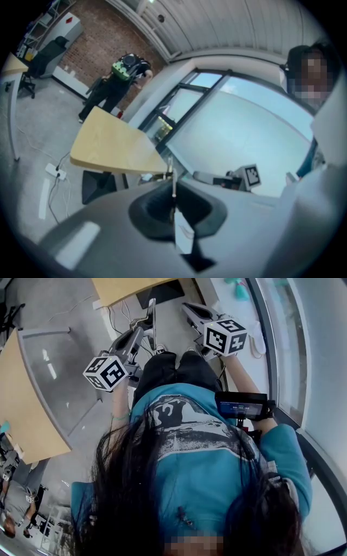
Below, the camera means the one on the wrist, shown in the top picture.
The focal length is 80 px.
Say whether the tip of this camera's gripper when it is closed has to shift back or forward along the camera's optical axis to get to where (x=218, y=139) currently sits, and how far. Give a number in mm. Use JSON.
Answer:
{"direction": "forward", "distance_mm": 739}

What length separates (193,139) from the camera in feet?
3.337

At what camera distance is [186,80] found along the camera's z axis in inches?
62.61

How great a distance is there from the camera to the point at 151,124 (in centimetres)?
174.1

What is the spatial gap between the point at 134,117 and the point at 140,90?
1331mm

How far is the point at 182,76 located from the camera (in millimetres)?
1552

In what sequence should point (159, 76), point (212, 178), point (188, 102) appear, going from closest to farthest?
point (212, 178) → point (188, 102) → point (159, 76)

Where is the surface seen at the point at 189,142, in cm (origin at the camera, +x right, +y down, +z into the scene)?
(19.5, 4.9, 103.8)

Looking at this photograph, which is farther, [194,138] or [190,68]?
[190,68]

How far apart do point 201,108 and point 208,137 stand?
47.3 cm

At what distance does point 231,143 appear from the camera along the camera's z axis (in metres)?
0.756

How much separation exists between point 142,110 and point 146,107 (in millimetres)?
100

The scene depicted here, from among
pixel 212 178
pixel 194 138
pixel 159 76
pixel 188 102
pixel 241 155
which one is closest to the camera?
pixel 212 178

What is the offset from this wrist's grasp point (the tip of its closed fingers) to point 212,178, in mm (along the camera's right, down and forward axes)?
(88, 47, 74)

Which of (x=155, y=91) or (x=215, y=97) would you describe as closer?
(x=215, y=97)

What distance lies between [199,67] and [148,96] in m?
1.422

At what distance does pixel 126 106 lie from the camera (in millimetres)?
2270

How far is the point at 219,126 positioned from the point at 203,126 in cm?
19.5

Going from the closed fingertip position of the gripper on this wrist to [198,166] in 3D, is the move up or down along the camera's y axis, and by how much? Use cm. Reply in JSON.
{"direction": "down", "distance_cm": 25.7}

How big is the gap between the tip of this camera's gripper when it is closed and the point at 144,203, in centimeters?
6.1

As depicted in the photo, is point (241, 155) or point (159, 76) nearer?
point (241, 155)

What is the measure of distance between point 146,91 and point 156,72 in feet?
3.283

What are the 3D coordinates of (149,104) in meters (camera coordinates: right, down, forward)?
(-0.500, -0.687, 1.534)

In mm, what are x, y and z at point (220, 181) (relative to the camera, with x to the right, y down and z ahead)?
(117, 107, 177)

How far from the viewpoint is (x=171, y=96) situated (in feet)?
5.345

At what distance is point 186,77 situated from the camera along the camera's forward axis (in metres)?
1.568

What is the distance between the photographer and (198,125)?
1.054m
